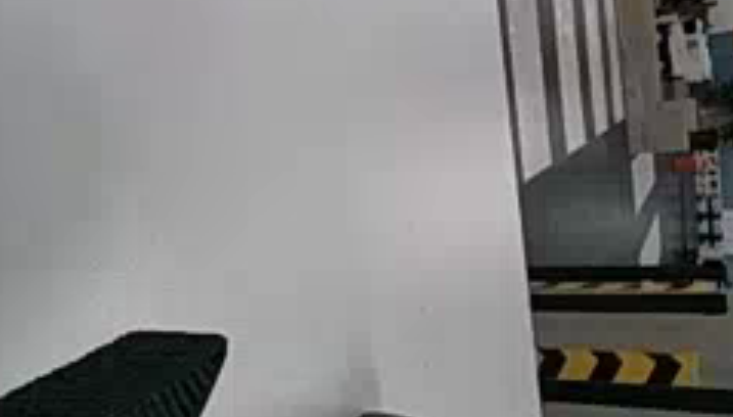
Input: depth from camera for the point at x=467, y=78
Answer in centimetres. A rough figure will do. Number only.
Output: 50
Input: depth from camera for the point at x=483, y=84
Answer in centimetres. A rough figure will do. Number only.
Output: 53
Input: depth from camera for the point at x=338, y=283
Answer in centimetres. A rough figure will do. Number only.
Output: 35
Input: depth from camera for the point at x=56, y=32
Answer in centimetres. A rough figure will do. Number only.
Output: 22
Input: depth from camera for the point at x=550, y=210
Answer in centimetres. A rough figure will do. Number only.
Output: 352
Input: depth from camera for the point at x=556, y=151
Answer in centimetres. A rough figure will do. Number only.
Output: 368
